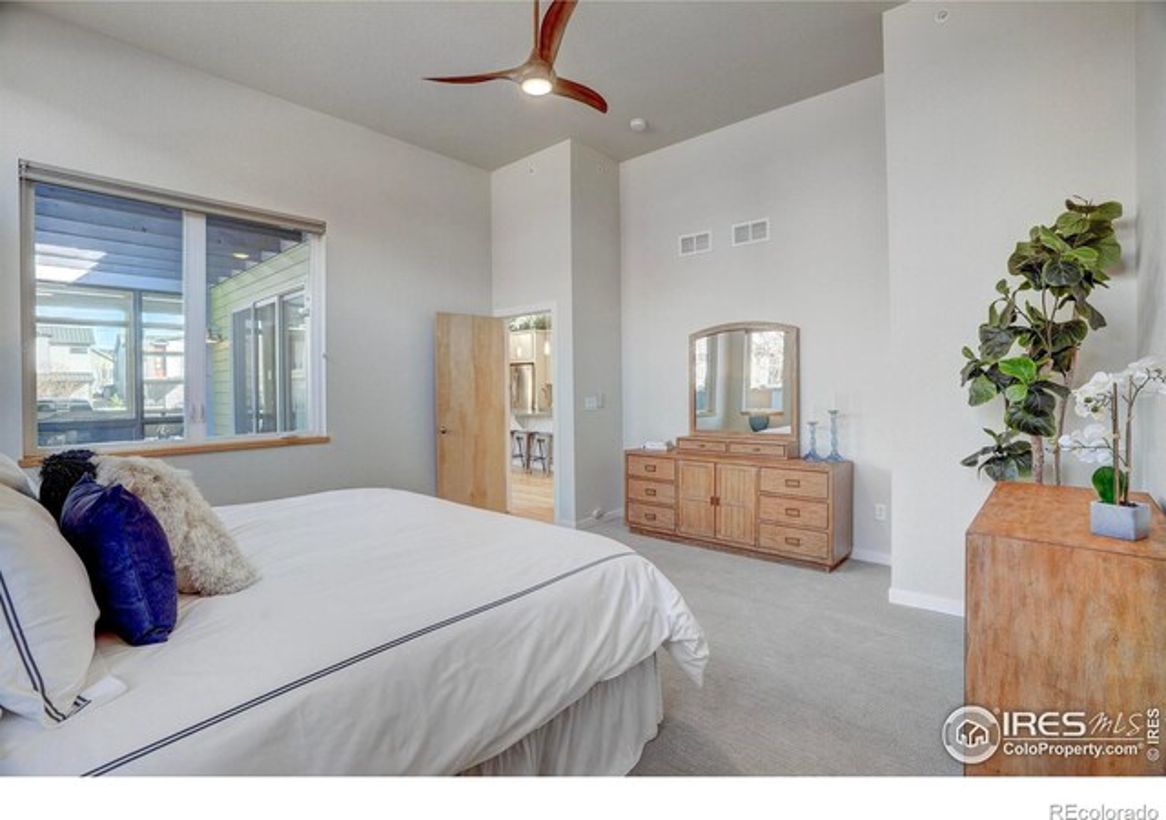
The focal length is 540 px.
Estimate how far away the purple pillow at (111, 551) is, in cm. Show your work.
Endpoints: (89, 478), (158, 643)
Real size ≈ 39.8 cm
Apparent size = √((158 − 89)² + (643 − 478)²) = 179 px
Depth = focal length × real size ÷ apparent size = 540 × 39.8 ÷ 179 = 120.1 cm
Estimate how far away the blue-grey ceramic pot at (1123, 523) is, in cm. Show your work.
Endpoints: (1089, 520), (1150, 522)
Real size ≈ 16.3 cm
Apparent size = √((1150 − 1089)² + (522 − 520)²) = 61 px
Depth = focal length × real size ÷ apparent size = 540 × 16.3 ÷ 61 = 144.3 cm
